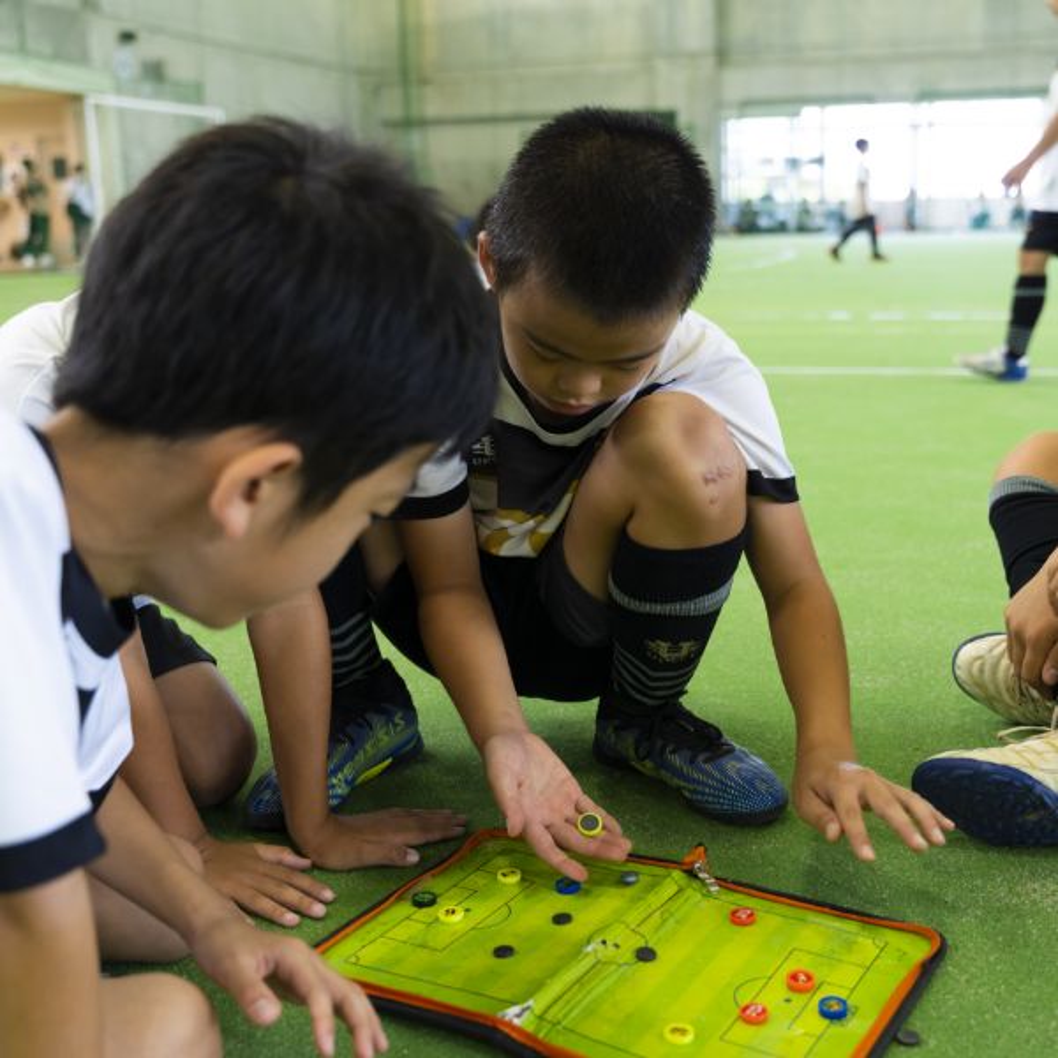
[request] Edge to edge, how wide is the black soccer sock at pixel (663, 618)? Give it in m. Roughly is fine. Return JSON.
[reply] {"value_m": 0.1}
[request] Edge to edge, how wide is the boy with short black hair at pixel (618, 510)? Give it in m. Roughly is fine. Return JSON.
[reply] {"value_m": 0.4}
[request] Longest side of the tactics board — how long? Give it in m. Roughly is fine. Return JSON.
[reply] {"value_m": 0.5}
[request] Identify the one closer to the camera: the tactics board or the blue soccer cleat at pixel (690, 762). Return JSON.
[reply] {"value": "tactics board"}
